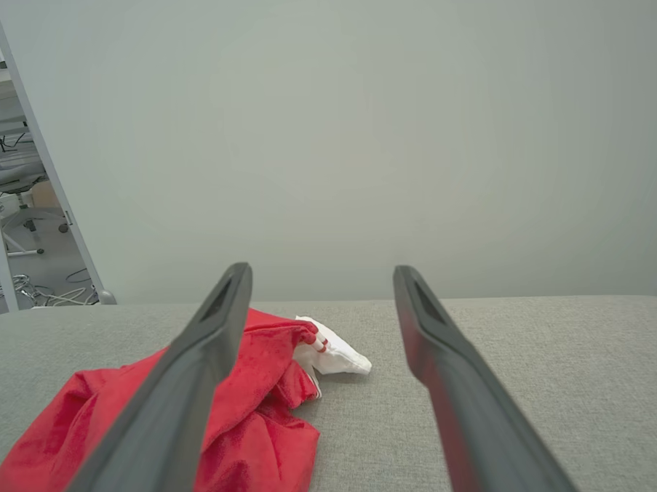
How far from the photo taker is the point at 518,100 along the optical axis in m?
0.51

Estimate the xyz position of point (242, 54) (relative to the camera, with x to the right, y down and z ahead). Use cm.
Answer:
(-13.7, -30.7, 55.5)

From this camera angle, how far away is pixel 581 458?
240 mm

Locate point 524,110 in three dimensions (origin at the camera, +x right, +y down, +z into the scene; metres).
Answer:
(0.279, -0.194, 0.514)

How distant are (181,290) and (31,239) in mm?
2285

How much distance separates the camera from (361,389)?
31.3 cm

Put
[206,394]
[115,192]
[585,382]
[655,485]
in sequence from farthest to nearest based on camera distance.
[115,192]
[585,382]
[655,485]
[206,394]

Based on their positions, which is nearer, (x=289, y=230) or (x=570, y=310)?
(x=570, y=310)

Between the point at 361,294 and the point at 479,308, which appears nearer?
the point at 479,308

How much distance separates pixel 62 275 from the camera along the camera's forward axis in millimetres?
1681

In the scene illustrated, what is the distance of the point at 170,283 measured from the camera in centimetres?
79.7

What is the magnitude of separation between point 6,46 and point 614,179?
42.18 inches

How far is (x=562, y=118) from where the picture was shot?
1.669 feet

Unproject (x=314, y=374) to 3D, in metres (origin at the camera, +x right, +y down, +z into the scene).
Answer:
(-0.013, 0.120, 0.332)

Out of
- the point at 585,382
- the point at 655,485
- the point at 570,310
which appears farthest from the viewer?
the point at 570,310

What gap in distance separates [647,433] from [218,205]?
0.65 metres

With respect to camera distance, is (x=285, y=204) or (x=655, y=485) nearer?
(x=655, y=485)

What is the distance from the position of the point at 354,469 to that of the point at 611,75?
0.57 meters

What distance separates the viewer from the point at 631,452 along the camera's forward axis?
241mm

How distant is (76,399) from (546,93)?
2.065 ft

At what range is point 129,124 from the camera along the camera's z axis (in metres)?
0.65

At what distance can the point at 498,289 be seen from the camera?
2.078 ft

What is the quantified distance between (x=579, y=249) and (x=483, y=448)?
63.8cm
